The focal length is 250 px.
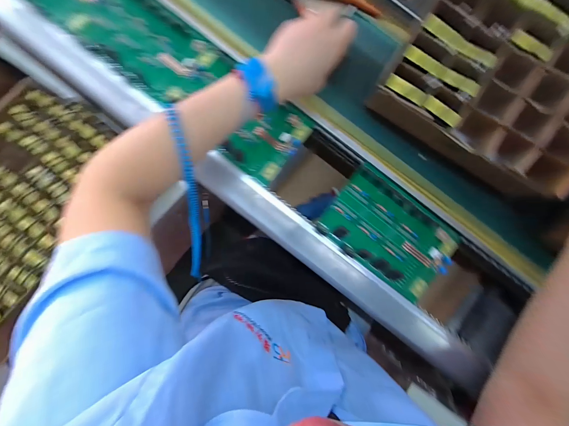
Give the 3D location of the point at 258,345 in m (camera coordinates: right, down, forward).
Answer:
(-0.024, 0.125, 0.236)

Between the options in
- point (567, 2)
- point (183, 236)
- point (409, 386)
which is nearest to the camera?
point (567, 2)

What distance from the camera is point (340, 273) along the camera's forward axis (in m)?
0.345

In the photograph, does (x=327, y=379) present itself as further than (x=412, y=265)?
No

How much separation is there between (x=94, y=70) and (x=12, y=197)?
0.942ft

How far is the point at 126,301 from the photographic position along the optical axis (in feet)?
0.569

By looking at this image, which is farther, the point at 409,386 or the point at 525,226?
the point at 409,386

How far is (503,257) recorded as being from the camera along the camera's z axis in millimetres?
355

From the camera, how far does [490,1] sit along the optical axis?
285mm

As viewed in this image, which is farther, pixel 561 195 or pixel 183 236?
pixel 183 236

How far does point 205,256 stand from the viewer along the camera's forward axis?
1.437ft

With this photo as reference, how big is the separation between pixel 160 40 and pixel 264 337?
43.1 cm

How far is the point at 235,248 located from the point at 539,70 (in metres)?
0.462

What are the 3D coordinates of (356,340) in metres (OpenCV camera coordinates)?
(0.141, 0.249, 0.489)

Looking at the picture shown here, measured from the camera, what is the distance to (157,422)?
0.128 metres

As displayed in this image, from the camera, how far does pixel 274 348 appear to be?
257mm

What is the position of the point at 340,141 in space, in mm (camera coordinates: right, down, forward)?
(81, -104, 363)

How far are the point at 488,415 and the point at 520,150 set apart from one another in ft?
1.078

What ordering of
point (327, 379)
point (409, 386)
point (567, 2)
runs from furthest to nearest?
point (409, 386)
point (567, 2)
point (327, 379)

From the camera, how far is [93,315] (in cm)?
15.7

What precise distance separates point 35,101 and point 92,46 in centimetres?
21.3

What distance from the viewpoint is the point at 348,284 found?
1.133 ft
